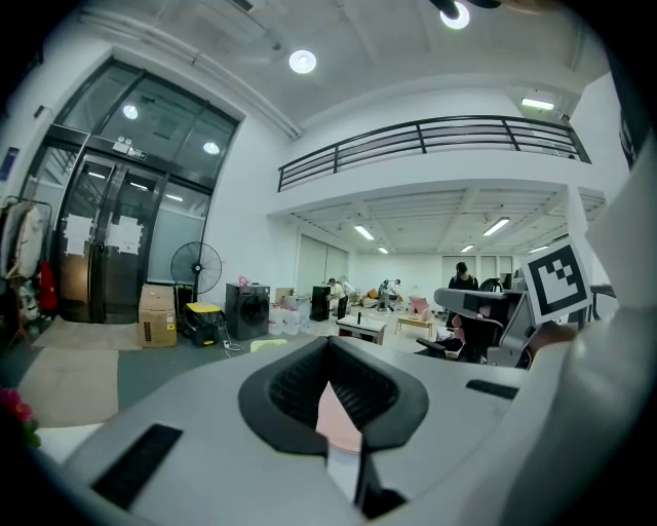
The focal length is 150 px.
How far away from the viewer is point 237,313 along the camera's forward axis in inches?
93.02

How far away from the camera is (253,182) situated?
11.273ft

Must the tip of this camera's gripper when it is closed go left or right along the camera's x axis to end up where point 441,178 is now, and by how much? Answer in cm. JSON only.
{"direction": "right", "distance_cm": 167.3}

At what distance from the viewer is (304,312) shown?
13.853 ft

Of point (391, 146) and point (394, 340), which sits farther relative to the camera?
point (394, 340)

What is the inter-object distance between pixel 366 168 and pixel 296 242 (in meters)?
3.105

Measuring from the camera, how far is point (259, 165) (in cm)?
352.2

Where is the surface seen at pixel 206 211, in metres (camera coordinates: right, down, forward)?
(-2.621, -1.132, 2.813)

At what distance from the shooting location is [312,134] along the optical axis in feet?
12.481

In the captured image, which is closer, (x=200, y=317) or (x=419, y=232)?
(x=200, y=317)

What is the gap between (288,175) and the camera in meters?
3.890

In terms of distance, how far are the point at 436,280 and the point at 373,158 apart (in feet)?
21.917

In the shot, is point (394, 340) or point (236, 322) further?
point (394, 340)

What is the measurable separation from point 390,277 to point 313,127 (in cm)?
726.7

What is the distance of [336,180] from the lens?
2781 millimetres

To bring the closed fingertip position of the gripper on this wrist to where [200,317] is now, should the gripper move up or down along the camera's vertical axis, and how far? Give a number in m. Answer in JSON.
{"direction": "down", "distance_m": 0.719}

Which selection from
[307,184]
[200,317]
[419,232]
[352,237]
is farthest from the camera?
[352,237]

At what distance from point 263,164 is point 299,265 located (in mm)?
3221

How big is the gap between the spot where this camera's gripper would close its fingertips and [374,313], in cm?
689.0

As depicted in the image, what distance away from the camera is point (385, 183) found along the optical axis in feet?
7.454

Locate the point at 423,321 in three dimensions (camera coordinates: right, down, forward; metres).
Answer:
(2.647, 1.600, 3.739)

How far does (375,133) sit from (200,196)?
3931mm

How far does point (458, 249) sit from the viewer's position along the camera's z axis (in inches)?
223.11

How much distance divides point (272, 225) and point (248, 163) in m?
1.716

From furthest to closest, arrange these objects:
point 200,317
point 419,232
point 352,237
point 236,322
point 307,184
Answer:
1. point 352,237
2. point 419,232
3. point 307,184
4. point 236,322
5. point 200,317

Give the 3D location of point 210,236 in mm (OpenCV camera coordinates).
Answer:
(-2358, -532, 2718)

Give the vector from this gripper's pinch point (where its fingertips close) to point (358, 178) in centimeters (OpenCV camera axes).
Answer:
(55.2, -155.3, 241.7)
